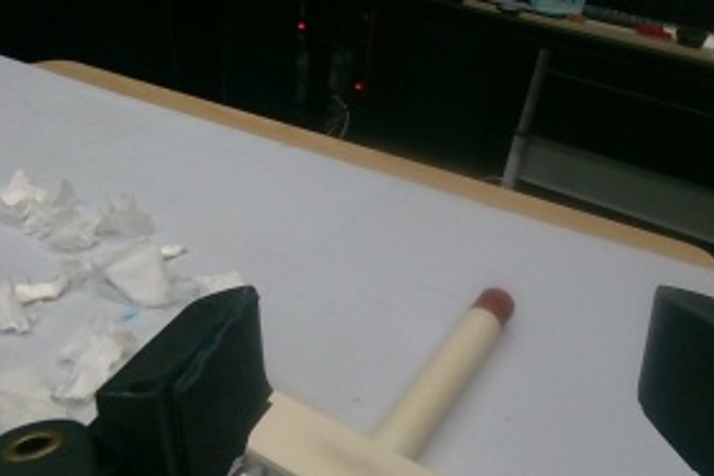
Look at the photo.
Give your best guess for how wide the brush handle at x=419, y=411 is. A rough figure will do. Tell me briefly.
Answer: Looks like 2 cm.
Where along the depth axis is the brush handle at x=419, y=411, counting from the camera? A rough figure will do. Answer in a sentence.
Answer: I'd estimate 26 cm.
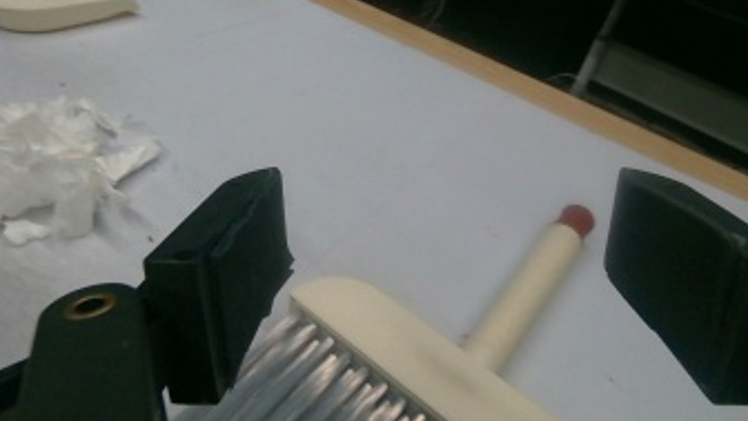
Where along the depth axis is the paper at x=34, y=157, counting from the camera? A rough figure will do. Answer in a sentence.
Answer: I'd estimate 24 cm.
